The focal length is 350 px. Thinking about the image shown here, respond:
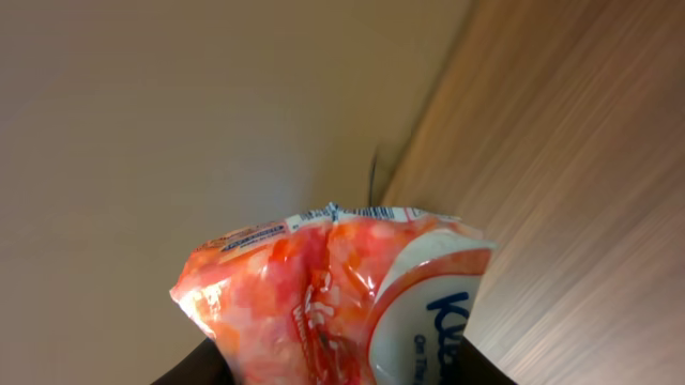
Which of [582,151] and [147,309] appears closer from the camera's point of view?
[582,151]

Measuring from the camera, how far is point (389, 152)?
17.33 inches

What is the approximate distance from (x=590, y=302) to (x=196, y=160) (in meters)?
0.369

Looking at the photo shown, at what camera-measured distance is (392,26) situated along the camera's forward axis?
1.103 ft

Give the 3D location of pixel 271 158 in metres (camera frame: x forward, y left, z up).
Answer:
(0.351, 0.069, 0.033)

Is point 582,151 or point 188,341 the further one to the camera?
point 188,341

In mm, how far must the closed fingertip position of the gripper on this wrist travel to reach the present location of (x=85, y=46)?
243

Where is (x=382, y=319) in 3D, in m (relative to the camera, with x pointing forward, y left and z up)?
(0.066, -0.008, -0.024)

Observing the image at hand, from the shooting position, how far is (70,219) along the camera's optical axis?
278 millimetres

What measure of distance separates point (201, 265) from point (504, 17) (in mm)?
396

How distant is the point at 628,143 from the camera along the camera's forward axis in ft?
0.917

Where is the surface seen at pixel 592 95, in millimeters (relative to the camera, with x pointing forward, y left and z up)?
(298, -219, 83)

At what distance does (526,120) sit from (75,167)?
39.5cm

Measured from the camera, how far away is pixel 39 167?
9.66 inches

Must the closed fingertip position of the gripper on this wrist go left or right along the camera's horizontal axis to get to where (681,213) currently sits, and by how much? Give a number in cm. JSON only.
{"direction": "right", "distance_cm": 25.6}

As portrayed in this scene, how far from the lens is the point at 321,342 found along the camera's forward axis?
0.070 meters

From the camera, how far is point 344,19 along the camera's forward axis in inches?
12.04

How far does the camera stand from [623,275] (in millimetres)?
284

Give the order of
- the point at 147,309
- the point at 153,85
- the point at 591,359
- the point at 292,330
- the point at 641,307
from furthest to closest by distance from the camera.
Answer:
the point at 147,309 → the point at 591,359 → the point at 641,307 → the point at 153,85 → the point at 292,330

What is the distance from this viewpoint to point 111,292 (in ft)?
1.113

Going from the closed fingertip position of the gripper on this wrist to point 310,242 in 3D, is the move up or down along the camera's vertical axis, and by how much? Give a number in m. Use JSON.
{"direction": "up", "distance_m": 0.024}

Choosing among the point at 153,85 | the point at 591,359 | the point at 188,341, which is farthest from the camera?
the point at 188,341

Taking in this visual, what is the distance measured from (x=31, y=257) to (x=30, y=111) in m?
0.127

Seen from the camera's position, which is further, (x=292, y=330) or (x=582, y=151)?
(x=582, y=151)

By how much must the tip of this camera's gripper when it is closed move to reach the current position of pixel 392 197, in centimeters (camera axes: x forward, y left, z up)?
(38.6, -7.3, 2.7)

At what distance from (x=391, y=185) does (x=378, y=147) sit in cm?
7.6
